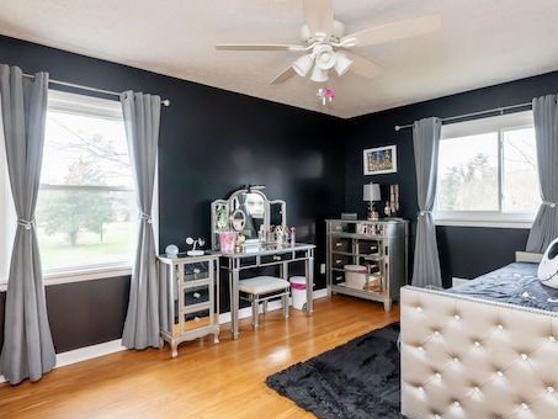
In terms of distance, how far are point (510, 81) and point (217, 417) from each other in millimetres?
4195

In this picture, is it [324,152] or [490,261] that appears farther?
[324,152]

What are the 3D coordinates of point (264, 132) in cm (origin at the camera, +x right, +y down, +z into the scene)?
(-19, -94, 424)

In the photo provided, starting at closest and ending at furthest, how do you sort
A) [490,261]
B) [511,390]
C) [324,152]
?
[511,390], [490,261], [324,152]

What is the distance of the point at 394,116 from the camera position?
4789 mm

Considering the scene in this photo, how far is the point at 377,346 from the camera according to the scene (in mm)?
3125

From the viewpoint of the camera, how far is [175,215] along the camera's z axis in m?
3.42

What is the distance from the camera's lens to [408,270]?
461cm

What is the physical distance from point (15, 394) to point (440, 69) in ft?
14.3

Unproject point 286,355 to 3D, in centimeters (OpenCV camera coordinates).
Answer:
(5, 122, 295)

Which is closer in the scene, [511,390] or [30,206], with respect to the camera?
[511,390]

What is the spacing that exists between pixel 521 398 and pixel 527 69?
3.14m

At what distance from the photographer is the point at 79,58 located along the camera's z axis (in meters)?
2.80

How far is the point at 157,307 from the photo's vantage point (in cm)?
304

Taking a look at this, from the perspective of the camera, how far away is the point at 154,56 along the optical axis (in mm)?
2878

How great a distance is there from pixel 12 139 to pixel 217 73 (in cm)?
181

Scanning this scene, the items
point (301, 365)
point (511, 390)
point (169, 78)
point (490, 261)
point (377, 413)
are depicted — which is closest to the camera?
point (511, 390)

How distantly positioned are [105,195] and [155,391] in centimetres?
168

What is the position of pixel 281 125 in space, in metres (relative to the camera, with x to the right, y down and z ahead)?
(0.02, -1.08, 4.44)

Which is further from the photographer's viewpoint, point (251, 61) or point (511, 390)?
point (251, 61)

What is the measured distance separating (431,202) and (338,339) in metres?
2.07

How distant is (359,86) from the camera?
3.87m

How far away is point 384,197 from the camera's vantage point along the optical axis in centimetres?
490
